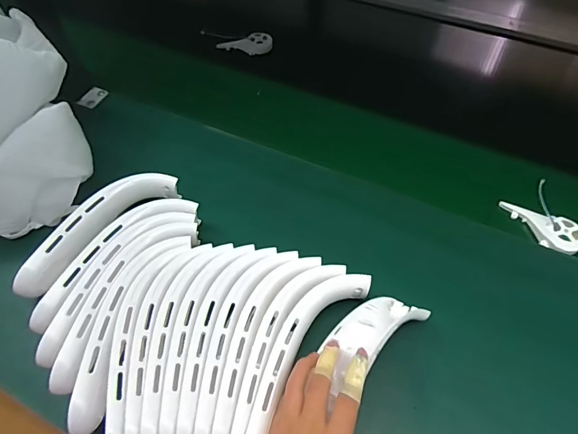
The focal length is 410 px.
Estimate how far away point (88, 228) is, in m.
0.449
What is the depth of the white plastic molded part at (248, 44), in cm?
70.0
